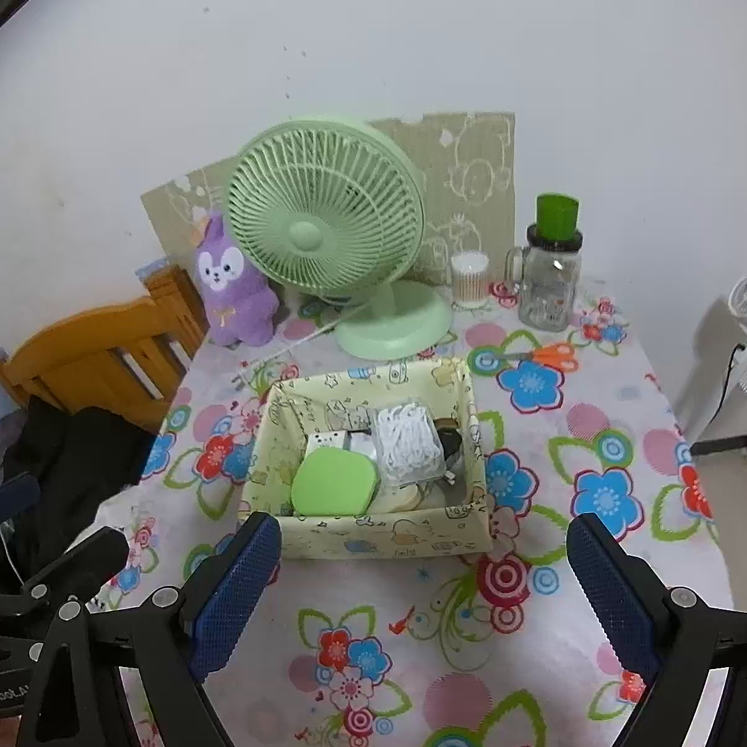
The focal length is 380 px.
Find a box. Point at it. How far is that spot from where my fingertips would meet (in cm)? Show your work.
Where the fingertips would meet: pixel (425, 517), depth ≈ 12.9 cm
Box: pixel (303, 406), depth ≈ 38.6 cm
Forward = object depth - fingertip depth = 38.6 - 12.9 = 25.7 cm
Right of the fingertips ≈ -12.6 cm
Down from the fingertips ≈ -4.3 cm
Straight-line distance = √(forward² + right² + down²) = √(25.7² + (-12.6)² + (-4.3)²) = 28.9 cm
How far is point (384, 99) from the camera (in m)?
0.373
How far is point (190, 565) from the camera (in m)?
0.344
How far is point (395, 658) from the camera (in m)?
0.279
